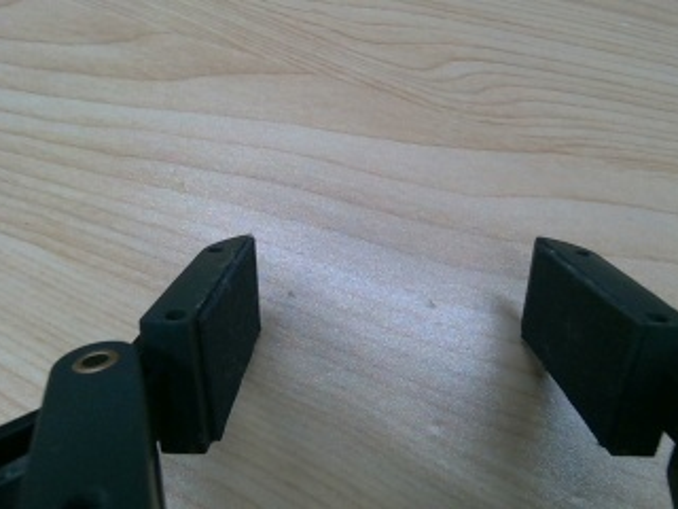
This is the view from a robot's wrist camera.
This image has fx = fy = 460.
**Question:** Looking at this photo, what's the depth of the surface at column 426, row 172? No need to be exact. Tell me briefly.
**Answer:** The camera sees the surface at column 426, row 172 at a depth of 13 cm.

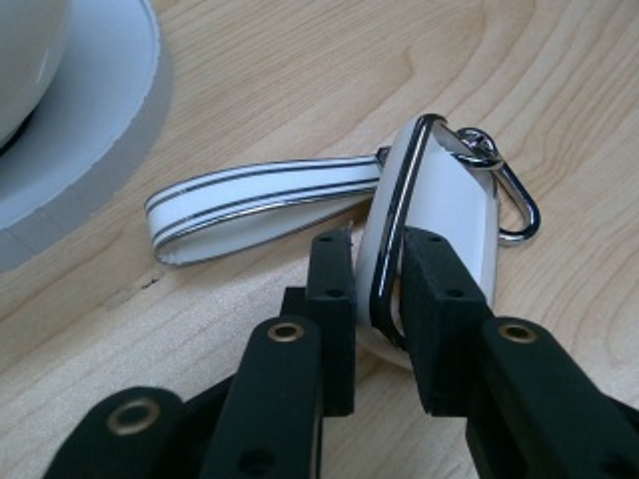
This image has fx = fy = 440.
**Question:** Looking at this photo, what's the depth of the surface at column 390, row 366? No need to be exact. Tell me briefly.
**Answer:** The camera sees the surface at column 390, row 366 at a depth of 11 cm.

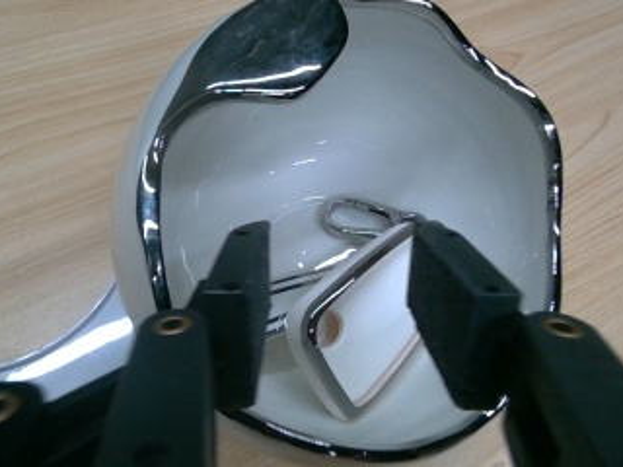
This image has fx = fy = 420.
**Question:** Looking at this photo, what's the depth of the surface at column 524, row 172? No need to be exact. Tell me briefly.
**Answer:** The camera sees the surface at column 524, row 172 at a depth of 14 cm.

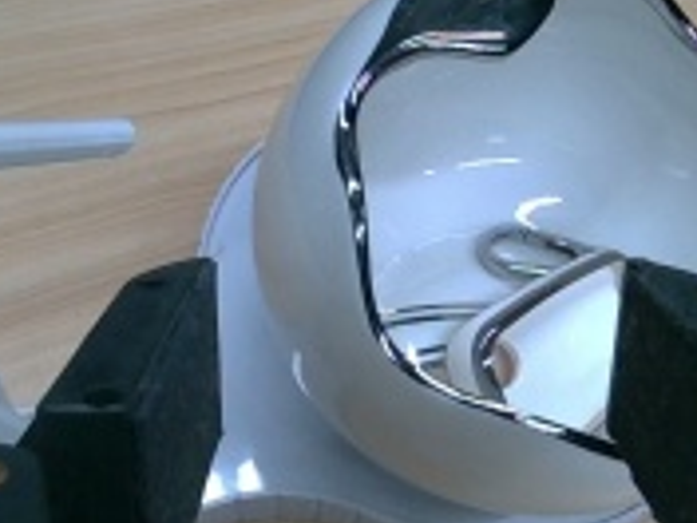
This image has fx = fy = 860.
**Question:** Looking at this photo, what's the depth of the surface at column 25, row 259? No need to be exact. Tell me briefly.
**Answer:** The camera sees the surface at column 25, row 259 at a depth of 27 cm.

